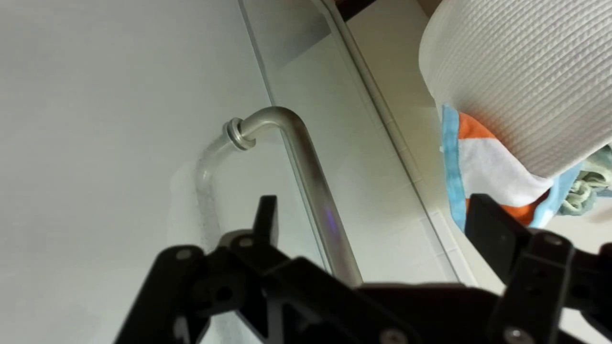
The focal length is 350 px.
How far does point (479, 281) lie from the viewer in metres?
0.903

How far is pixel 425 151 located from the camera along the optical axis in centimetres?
103.0

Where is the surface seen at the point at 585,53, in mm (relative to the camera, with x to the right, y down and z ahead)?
(317, -137, 402)

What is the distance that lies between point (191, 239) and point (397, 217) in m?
0.814

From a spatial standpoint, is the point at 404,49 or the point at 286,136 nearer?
the point at 286,136

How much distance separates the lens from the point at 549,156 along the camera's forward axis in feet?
1.449

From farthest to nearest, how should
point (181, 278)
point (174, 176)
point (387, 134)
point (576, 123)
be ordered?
point (387, 134) > point (576, 123) > point (174, 176) > point (181, 278)

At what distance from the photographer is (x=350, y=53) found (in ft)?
3.875

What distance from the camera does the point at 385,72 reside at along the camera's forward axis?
1.133 m

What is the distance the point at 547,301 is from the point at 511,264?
0.049 metres

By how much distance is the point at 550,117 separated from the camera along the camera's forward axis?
0.435 meters

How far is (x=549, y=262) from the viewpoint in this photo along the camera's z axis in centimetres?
9.8

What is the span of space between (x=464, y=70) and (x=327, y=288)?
21.02 inches

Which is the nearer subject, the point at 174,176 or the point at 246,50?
the point at 174,176

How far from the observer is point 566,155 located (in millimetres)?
424

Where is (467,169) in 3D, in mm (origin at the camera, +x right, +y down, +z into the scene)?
(222, -5, 491)

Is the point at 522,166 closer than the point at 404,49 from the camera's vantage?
Yes

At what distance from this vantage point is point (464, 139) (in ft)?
1.611

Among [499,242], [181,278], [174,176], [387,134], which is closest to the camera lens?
[181,278]

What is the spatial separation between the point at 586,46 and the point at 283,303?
482mm

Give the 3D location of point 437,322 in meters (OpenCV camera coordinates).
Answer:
(0.031, 0.036, 0.084)

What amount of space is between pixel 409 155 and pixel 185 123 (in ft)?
2.766

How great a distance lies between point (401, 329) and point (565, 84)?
1.535 ft
